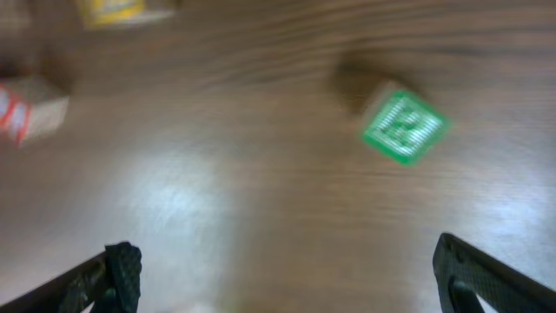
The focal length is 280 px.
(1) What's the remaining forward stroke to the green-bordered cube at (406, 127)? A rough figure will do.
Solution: Approximately 2 inches
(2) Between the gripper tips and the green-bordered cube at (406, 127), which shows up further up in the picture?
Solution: The green-bordered cube at (406, 127)
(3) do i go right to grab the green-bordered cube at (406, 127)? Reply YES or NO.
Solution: YES
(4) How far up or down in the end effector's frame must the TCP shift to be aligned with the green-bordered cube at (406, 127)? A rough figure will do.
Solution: Up 1 inch
